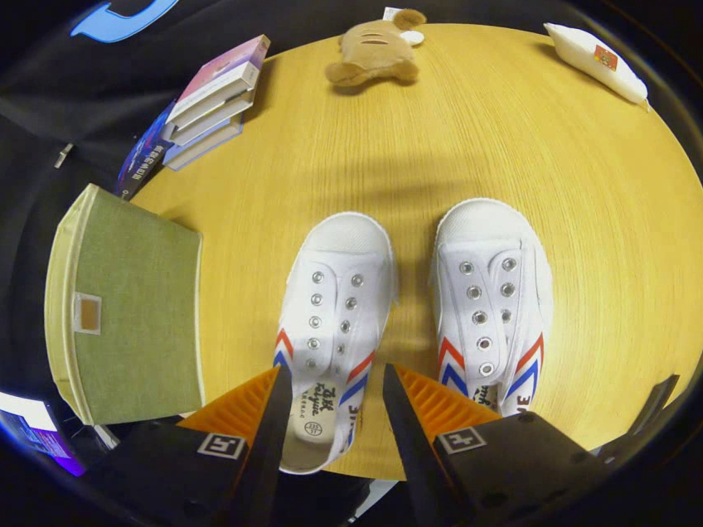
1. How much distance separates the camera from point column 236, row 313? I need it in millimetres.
approx. 275 millimetres
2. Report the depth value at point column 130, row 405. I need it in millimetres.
approx. 163 millimetres
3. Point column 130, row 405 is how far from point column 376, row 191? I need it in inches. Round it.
approx. 14 inches
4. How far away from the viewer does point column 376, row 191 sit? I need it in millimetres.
approx. 249 millimetres
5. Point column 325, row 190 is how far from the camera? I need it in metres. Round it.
approx. 0.27 metres
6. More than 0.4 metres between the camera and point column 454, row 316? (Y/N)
N
